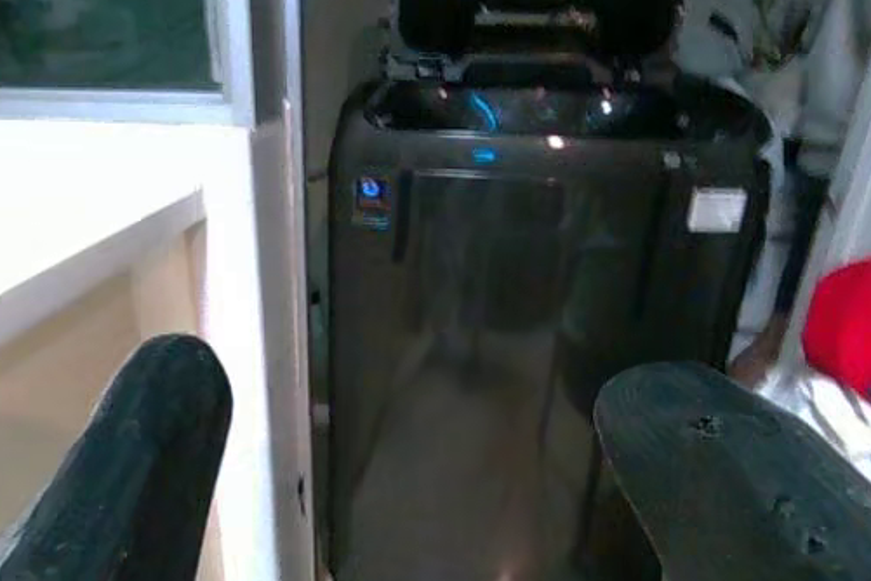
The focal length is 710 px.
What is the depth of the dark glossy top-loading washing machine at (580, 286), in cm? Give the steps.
True size ~ 52.6 cm
Edges: (332, 271), (740, 297)
Apparent size = sqrt((740 - 332)**2 + (297 - 271)**2) = 409 px
Depth = focal length * true size / apparent size = 710 * 52.6 / 409 = 91.3 cm
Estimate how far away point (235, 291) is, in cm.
85.1
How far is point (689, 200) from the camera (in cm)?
85.8
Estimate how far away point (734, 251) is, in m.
0.87
